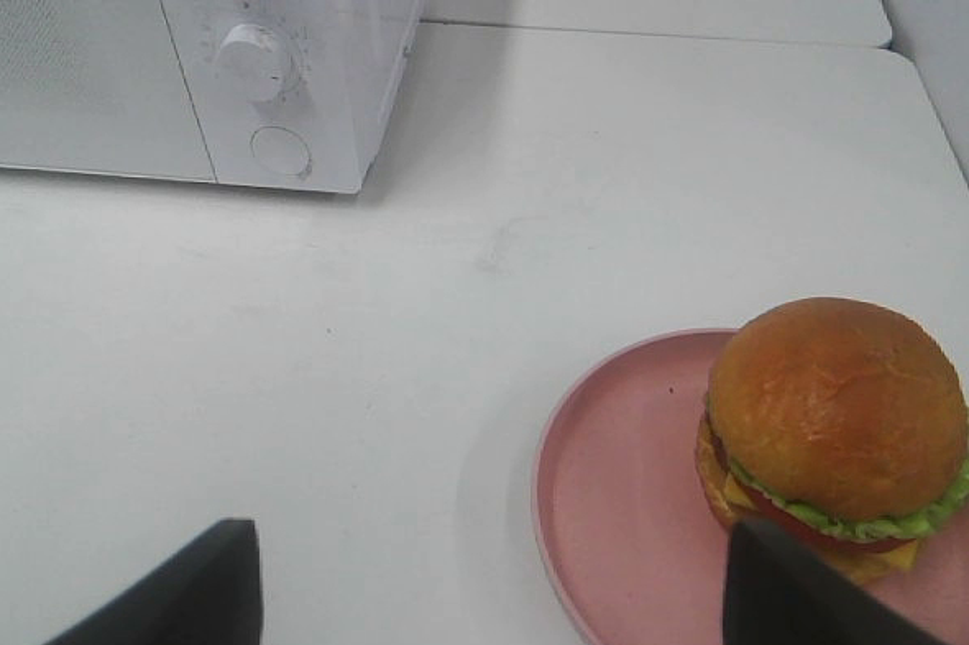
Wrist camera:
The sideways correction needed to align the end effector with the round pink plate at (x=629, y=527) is 2.6 in right.
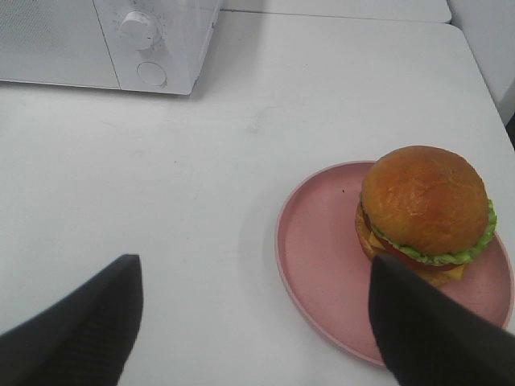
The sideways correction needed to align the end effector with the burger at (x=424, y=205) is 5.1 in right.
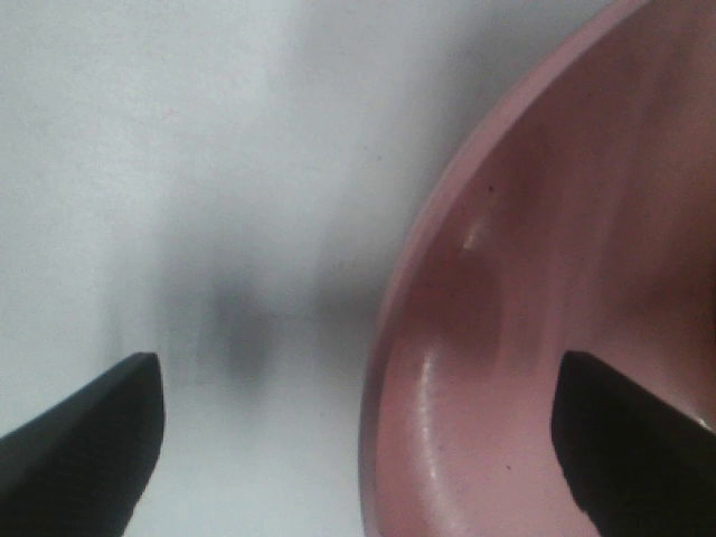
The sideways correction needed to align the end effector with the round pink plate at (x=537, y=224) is 1.6 in right.
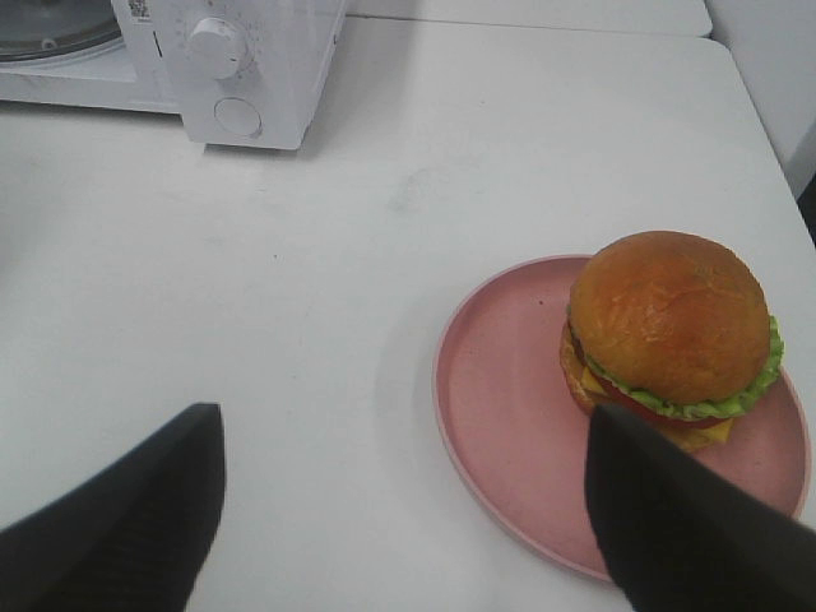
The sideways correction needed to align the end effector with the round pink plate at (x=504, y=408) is 2.4 in right.
